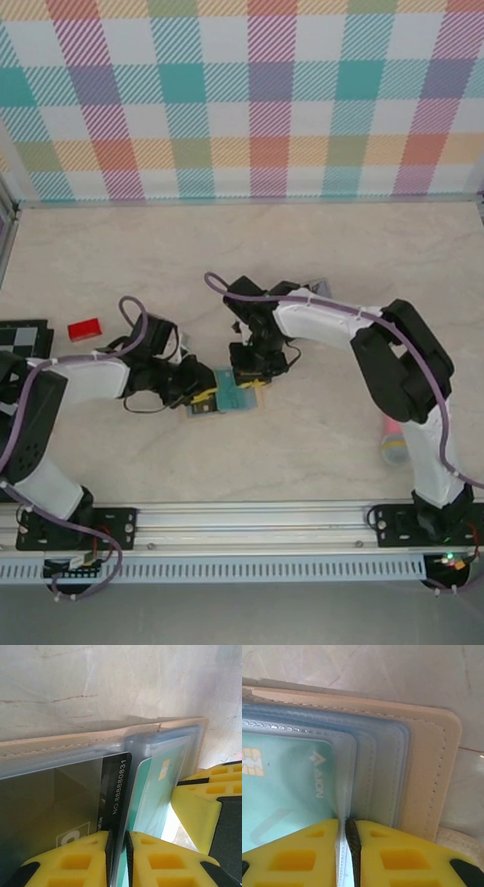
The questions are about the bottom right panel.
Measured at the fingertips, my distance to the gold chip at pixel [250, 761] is 42 mm.
